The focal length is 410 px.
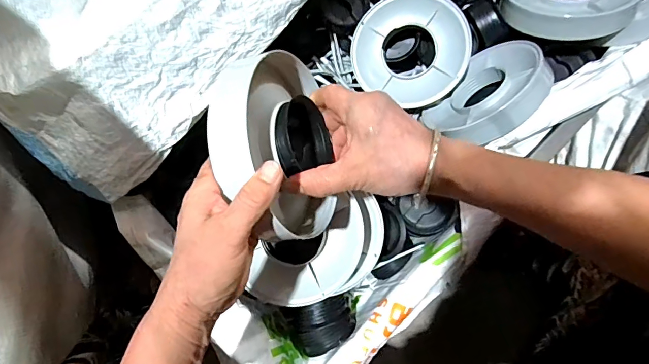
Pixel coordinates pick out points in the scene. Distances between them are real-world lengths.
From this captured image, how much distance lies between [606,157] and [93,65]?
2.265 ft

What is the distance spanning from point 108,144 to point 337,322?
33.6cm

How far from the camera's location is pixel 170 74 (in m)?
0.42

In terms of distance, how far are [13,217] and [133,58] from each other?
9.34 inches

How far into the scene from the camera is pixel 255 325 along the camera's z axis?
1.579ft

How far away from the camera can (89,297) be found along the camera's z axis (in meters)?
0.56

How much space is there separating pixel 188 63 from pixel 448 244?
1.217ft

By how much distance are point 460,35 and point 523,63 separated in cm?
8.8

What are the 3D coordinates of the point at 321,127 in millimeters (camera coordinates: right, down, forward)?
(-3, -49, 364)

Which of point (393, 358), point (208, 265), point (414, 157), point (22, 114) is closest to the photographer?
point (208, 265)

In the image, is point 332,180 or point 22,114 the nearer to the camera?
point 332,180

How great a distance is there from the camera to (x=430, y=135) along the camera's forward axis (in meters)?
0.30

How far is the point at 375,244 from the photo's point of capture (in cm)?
49.8

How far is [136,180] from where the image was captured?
44.2 cm

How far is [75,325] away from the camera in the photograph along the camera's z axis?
20.51 inches

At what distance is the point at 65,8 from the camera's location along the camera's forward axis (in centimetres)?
38.8

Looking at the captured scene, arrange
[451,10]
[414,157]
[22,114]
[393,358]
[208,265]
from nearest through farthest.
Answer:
[208,265] → [414,157] → [22,114] → [451,10] → [393,358]

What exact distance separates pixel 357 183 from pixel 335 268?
18.3 cm

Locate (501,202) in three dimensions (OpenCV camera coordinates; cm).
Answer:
(12.0, 1.4, 28.5)

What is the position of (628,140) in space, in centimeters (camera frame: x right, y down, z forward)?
(42.8, -6.0, 59.7)

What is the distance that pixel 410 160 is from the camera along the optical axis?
29.1cm

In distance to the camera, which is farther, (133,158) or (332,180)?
(133,158)

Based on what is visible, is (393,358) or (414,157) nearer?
(414,157)
